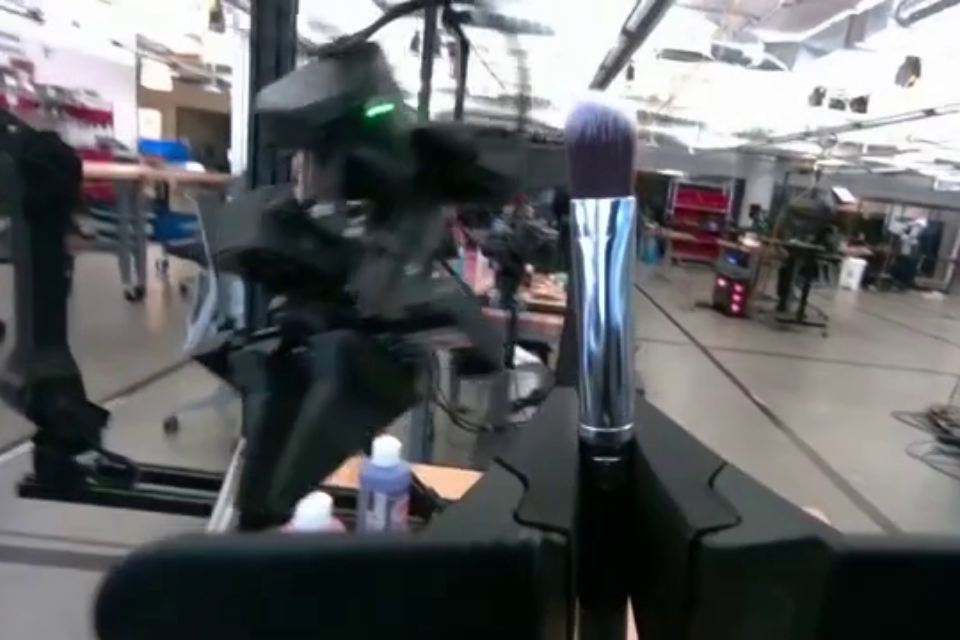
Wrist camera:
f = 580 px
Give me a length estimate for the metal ferrule at (603, 216). [metres] Answer: 0.035 meters
what is distance between the metal ferrule at (603, 216) and the white cap at (315, 514)
[metres] Answer: 0.448 meters
Tell me how far into the scene the white cap at (315, 514) sits, measured from the camera. [metres] Answer: 0.450 meters
